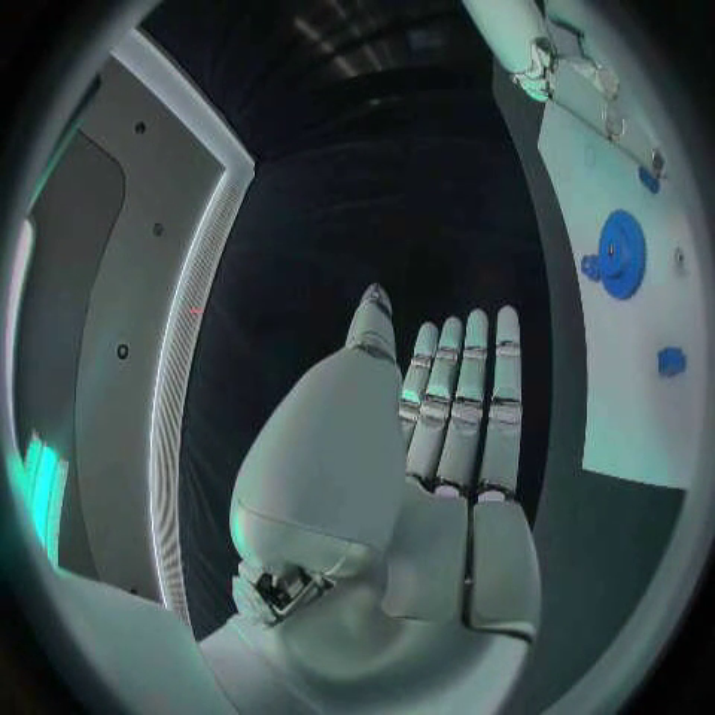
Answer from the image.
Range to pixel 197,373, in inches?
~37.8 inches.

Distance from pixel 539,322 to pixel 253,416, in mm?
~1034 millimetres.

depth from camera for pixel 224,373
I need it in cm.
~86.0 centimetres.

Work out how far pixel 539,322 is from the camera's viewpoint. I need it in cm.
~44.0 centimetres.

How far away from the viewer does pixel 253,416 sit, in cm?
~74.5 centimetres.

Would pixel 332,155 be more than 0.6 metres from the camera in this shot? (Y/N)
Y.

